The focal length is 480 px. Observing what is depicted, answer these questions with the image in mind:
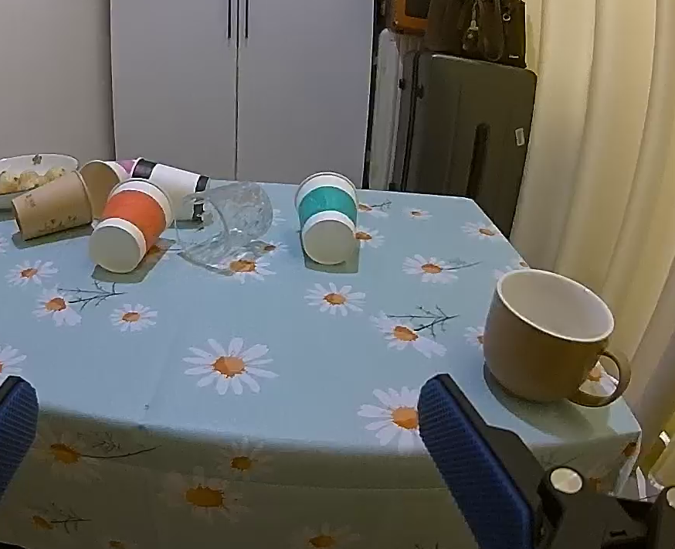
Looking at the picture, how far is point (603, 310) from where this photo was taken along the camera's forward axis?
33.3 centimetres

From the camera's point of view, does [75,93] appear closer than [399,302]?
No

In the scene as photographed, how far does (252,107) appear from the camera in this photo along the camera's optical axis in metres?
1.720

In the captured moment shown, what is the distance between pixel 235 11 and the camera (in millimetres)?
1539

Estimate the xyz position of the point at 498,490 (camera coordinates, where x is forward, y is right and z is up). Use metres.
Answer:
(0.079, 0.032, -0.040)

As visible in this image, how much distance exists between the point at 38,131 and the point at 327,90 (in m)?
1.055

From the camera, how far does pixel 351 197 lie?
20.72 inches

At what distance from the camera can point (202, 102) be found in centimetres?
169.2

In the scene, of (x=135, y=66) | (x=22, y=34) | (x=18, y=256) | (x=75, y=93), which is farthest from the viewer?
(x=135, y=66)

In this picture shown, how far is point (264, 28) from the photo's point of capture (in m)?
1.579

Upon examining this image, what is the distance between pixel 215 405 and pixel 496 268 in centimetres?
37.0

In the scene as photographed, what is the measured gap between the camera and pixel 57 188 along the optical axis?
46.9cm

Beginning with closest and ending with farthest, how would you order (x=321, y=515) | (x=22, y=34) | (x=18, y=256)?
(x=321, y=515) < (x=18, y=256) < (x=22, y=34)

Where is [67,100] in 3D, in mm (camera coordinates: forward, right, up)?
(1334, -891, 594)

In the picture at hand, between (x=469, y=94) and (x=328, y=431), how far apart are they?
1194mm

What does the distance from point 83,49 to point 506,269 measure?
159.9cm

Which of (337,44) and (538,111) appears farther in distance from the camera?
(337,44)

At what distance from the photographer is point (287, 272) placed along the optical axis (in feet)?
1.569

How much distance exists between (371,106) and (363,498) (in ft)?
5.444

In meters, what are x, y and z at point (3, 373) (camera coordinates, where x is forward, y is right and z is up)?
(0.279, -0.240, -0.078)

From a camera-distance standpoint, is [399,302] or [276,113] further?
[276,113]

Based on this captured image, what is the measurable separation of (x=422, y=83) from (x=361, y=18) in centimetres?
51.9

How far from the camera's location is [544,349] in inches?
11.88
